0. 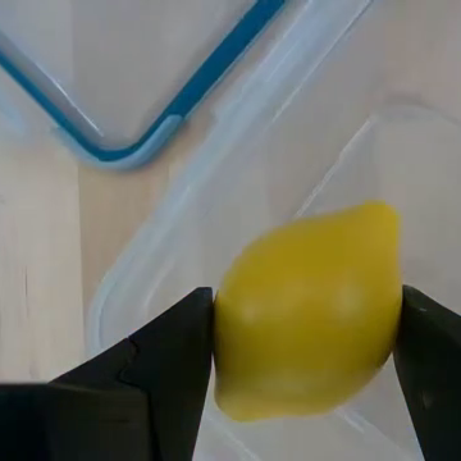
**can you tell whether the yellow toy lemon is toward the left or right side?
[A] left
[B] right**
B

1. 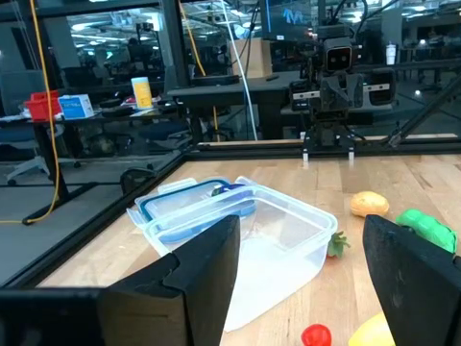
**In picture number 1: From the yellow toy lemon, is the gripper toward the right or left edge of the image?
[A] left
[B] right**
A

